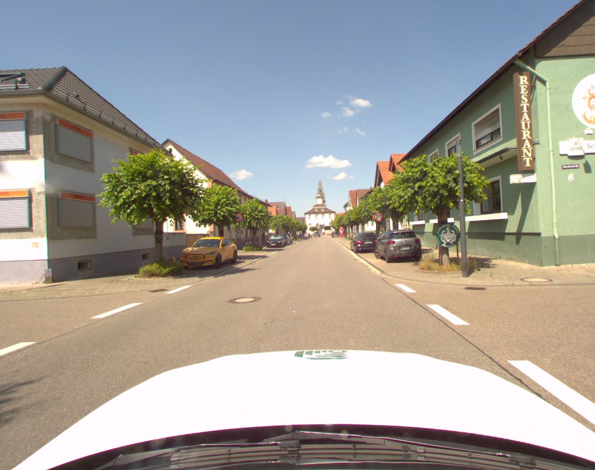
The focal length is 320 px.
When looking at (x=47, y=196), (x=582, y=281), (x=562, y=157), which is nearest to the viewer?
(x=582, y=281)

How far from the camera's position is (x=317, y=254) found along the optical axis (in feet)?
77.6

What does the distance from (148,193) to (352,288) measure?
858cm

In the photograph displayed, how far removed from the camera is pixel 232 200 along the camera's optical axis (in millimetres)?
21792

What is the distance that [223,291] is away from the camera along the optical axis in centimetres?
921

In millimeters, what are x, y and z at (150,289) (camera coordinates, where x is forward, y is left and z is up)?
(10976, 4781, -1762)

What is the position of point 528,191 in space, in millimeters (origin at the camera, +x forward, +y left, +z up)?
(11524, -8629, 1587)

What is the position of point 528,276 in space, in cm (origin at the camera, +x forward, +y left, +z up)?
(967, -718, -127)

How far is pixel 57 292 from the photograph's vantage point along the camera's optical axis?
10.8 meters

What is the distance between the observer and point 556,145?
10832 millimetres

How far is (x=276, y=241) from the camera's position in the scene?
3806 centimetres

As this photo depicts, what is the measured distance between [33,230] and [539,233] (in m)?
18.5

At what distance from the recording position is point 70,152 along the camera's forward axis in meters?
13.7

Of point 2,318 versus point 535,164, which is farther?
point 535,164

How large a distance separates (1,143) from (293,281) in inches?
473

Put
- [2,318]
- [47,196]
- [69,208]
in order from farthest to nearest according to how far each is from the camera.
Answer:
1. [69,208]
2. [47,196]
3. [2,318]

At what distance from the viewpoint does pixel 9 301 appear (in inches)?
383

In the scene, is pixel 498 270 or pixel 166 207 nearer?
pixel 498 270

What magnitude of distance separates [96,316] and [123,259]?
11.2 m

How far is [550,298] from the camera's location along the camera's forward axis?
261 inches

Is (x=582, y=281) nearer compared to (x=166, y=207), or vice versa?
(x=582, y=281)

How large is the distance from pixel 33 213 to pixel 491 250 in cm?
1889

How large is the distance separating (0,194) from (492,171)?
1973cm
